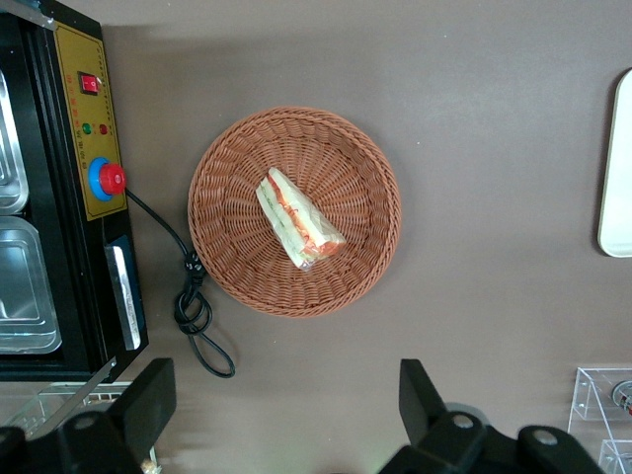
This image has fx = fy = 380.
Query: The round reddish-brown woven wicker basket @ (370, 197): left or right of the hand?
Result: right
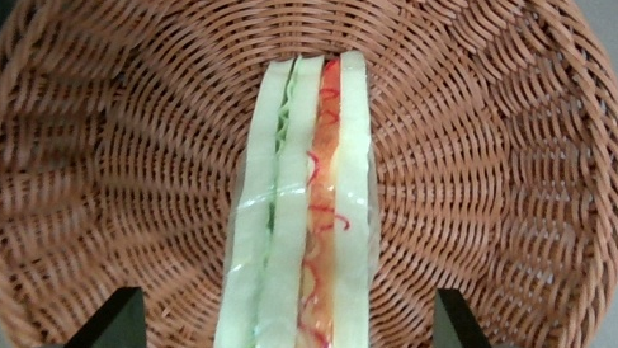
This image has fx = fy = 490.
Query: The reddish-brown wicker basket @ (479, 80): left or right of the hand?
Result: right
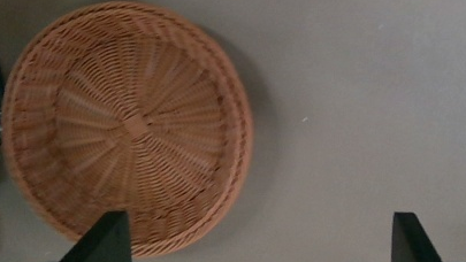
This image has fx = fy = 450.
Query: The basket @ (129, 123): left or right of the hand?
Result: left
